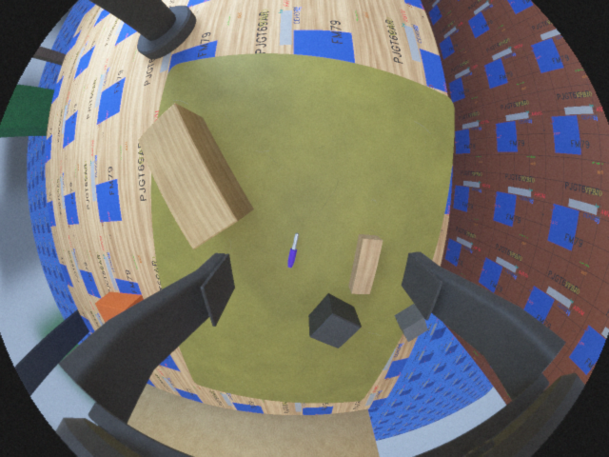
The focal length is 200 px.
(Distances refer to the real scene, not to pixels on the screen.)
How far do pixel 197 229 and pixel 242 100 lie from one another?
137mm

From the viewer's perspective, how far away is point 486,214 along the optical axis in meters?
0.417

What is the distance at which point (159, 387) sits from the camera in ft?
1.034

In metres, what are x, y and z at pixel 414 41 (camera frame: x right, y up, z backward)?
(0.141, 0.240, -0.147)

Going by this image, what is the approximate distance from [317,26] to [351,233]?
0.822 feet

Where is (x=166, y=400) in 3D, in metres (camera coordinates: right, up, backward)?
(-0.481, -0.596, -0.387)

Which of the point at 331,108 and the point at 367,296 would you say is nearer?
the point at 331,108

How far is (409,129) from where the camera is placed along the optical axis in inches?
7.06

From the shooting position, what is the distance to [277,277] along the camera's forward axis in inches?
8.67

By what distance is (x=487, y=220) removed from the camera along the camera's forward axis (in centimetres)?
41.4

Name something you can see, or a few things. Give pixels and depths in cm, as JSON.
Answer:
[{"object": "block", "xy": [333, 321], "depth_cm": 18.9}, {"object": "plug", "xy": [293, 251], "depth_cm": 20.5}]

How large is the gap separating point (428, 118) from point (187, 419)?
91.0cm

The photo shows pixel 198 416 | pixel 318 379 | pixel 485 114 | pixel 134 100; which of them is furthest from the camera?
pixel 198 416

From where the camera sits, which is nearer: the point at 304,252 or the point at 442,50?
the point at 304,252

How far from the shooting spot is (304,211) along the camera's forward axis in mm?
202

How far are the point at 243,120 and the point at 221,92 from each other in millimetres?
45

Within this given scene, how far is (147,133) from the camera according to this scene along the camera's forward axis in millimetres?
123

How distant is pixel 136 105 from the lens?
0.162 metres
